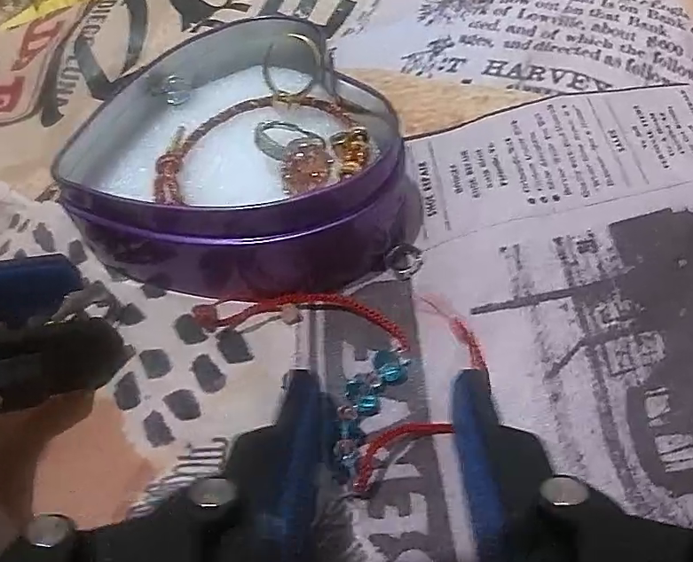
Question: I need the actual distance from the surface at (238, 274) to the surface at (480, 214), not the on-screen one. Report lengths in centimetres.
Answer: 7.0 centimetres

Question: I wonder if the surface at (480, 214) is further away from the camera than the surface at (87, 16). Reply YES or NO.
Answer: NO

Question: What's the depth of the surface at (350, 536) in this frame? Report lengths in centimetres.
Answer: 10.1 centimetres

Question: Report the depth value at the surface at (49, 70). Report lengths in centimetres.
Answer: 27.2 centimetres

